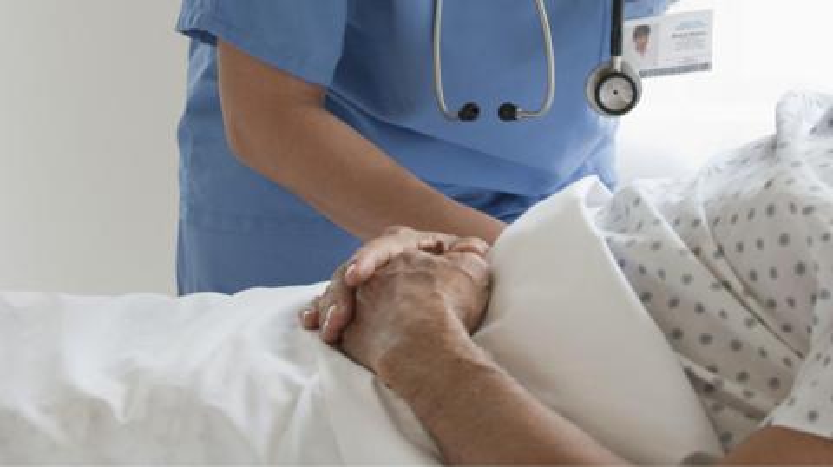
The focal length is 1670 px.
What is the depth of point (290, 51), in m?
1.427
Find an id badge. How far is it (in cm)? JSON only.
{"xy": [670, 44], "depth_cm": 152.4}
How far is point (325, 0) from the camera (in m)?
1.425
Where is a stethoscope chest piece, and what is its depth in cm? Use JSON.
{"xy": [615, 89], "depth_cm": 146.5}
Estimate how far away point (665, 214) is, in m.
1.211
